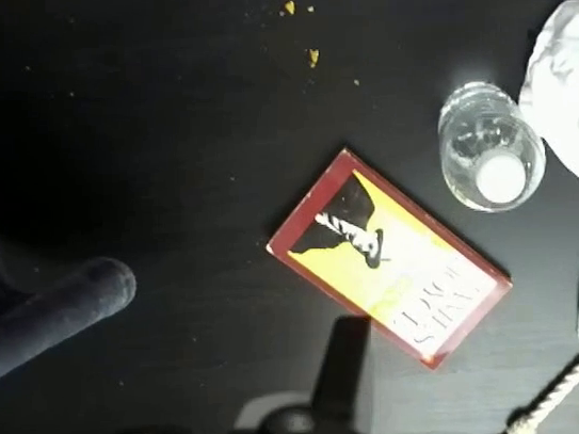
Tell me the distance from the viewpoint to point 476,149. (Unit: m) 0.459 m
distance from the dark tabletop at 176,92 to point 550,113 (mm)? 294 mm
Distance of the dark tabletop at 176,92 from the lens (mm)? 652 mm
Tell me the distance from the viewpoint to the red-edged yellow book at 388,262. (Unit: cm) 65.0 cm
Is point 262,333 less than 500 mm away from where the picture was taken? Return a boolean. False
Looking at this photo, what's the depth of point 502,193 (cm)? 43.6 cm
